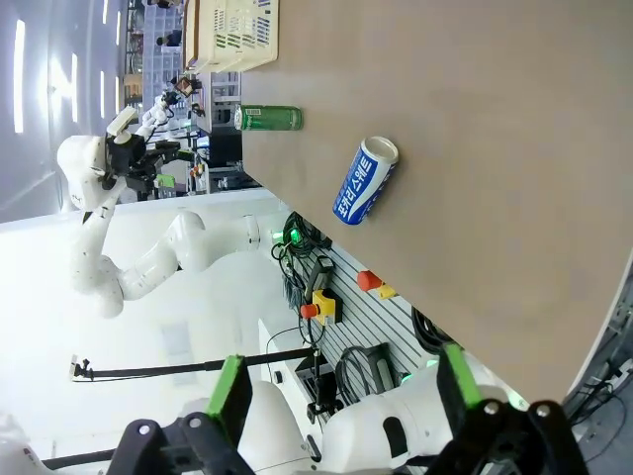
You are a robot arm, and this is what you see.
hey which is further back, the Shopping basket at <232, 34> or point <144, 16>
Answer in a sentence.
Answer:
Between point <144, 16> and the Shopping basket at <232, 34>, the one that lies farther from the camera is point <144, 16>.
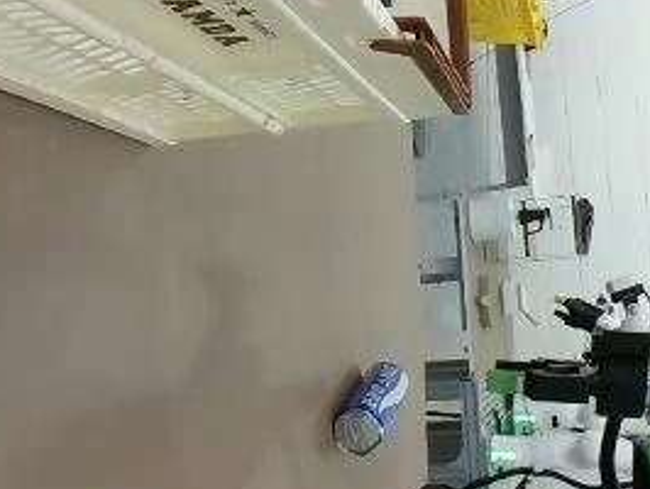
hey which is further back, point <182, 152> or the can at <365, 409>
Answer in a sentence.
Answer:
Between the can at <365, 409> and point <182, 152>, the one that lies farther from the camera is the can at <365, 409>.
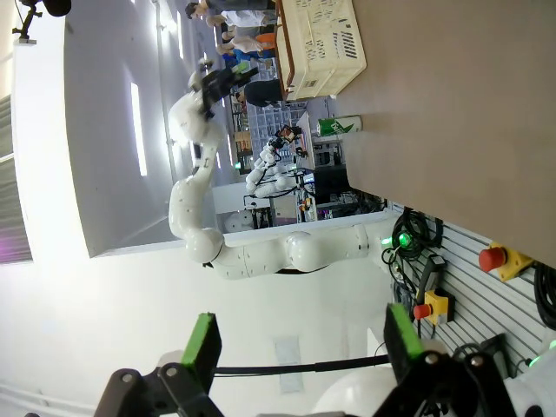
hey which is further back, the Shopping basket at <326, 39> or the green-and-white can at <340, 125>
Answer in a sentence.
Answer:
Between the green-and-white can at <340, 125> and the Shopping basket at <326, 39>, the one that lies farther from the camera is the green-and-white can.
